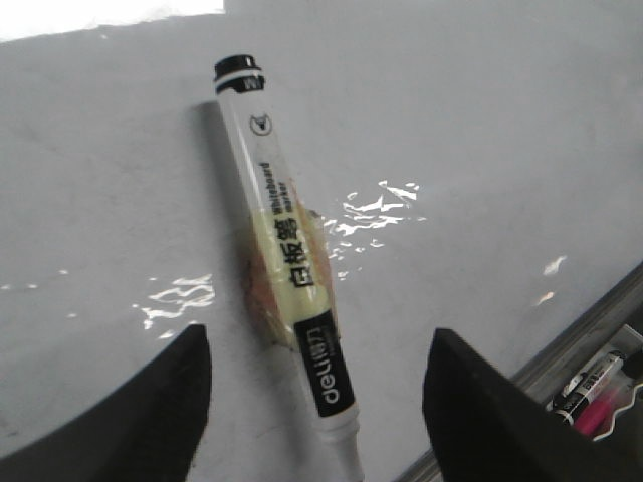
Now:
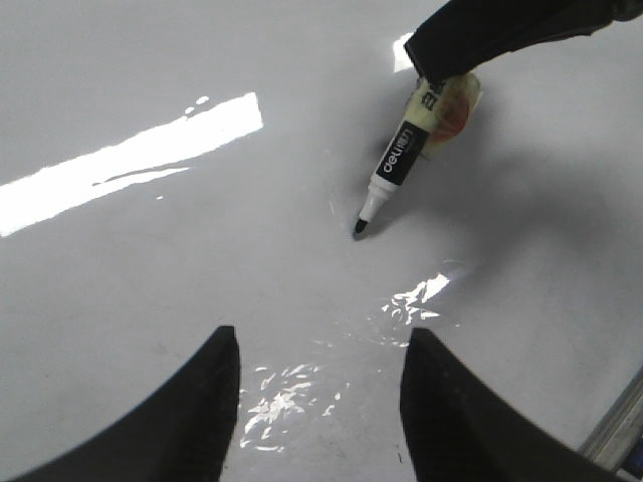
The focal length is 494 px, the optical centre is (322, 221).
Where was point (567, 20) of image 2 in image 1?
moved
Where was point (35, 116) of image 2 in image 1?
out of view
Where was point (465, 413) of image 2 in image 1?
on the gripper
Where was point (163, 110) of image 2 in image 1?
out of view
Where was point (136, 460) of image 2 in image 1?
on the gripper
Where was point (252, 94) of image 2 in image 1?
out of view
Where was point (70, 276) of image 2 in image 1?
out of view
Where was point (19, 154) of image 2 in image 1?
out of view
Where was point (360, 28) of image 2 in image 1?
out of view
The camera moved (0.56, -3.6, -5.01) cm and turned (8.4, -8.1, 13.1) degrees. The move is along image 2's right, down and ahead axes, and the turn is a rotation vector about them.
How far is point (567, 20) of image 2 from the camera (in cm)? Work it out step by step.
Match in image 1: it moved, so can't triangulate
Depth ~ 19.6 cm
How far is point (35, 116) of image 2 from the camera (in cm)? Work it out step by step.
Match in image 1: out of view, so can't triangulate
Depth ~ 20.8 cm
